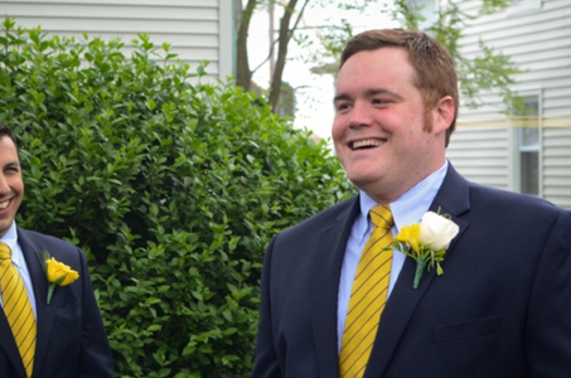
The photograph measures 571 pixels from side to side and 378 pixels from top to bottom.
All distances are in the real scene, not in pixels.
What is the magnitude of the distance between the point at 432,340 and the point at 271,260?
0.87 m

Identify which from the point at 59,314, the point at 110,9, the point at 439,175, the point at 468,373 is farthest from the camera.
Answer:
the point at 110,9

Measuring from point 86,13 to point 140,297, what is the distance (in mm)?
7410

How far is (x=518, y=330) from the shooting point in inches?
111

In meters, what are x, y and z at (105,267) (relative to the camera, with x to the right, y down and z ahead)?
(-1.02, 0.45, 5.37)

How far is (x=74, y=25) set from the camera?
1191 centimetres

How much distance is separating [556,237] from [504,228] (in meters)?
0.17

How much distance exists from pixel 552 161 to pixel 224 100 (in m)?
14.5

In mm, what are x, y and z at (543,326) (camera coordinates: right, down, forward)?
(766, 408, 2773)

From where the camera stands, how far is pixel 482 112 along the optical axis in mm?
21581

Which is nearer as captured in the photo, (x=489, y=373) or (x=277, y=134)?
(x=489, y=373)

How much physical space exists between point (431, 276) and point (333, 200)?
297 cm

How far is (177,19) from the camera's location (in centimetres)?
1205

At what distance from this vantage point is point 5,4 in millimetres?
11876

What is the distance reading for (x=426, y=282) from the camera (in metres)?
2.94

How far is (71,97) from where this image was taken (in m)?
5.67

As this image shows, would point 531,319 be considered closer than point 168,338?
Yes

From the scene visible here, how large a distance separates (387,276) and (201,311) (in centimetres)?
240

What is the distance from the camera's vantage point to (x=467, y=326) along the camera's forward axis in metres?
2.83

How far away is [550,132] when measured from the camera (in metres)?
19.5

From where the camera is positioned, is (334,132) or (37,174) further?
(37,174)

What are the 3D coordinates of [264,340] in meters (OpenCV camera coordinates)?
(-0.08, 0.54, 3.38)

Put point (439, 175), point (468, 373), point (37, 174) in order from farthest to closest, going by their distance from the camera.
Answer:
point (37, 174) → point (439, 175) → point (468, 373)
